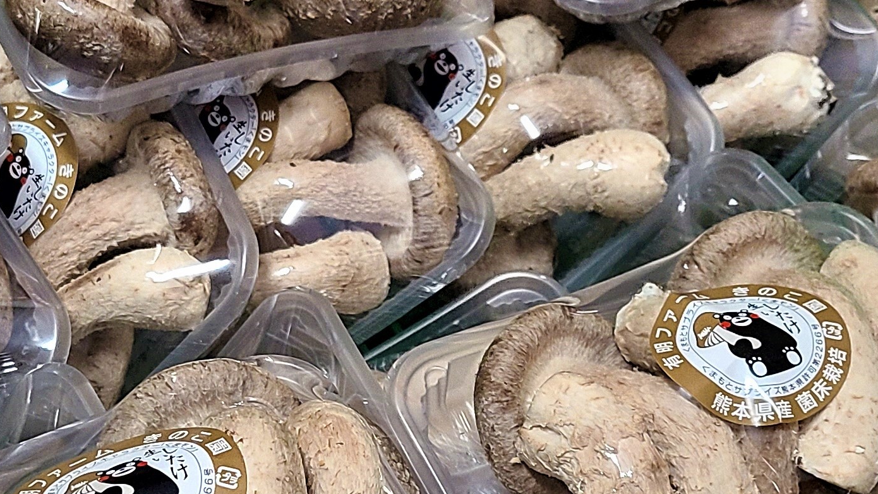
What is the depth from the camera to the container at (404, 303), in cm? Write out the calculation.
Edge pixels: (249, 219), (413, 87)
Physical size across the view ≈ 6.2 cm
Size in the image = √((413 - 249)² + (219 - 87)²) = 211 px
Focal length ≈ 1910 px
Distance from the camera = focal length · physical size / size in the image = 1910 · 6.2 / 211 = 56.1 cm
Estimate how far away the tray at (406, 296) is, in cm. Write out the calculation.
Edge pixels: (248, 218), (413, 87)
Physical size across the view ≈ 6.2 cm
Size in the image = √((413 - 248)² + (218 - 87)²) = 211 px
Distance from the camera = focal length · physical size / size in the image = 1910 · 6.2 / 211 = 56.1 cm
